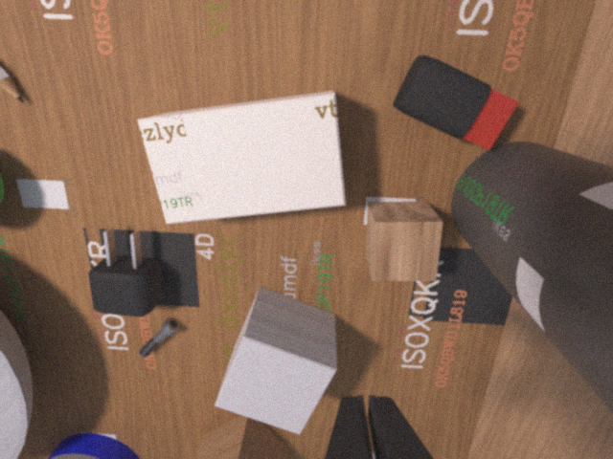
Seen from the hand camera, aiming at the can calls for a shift up.
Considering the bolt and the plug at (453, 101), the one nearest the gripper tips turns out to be the plug.
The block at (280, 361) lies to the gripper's left.
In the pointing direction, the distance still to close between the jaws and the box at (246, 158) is 84 millimeters.
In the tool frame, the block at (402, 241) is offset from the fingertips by 27 millimeters to the right, 2 millimeters up and 88 millimeters forward.
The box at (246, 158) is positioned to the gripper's left.
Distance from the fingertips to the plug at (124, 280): 141 millimeters.
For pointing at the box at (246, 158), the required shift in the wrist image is up.
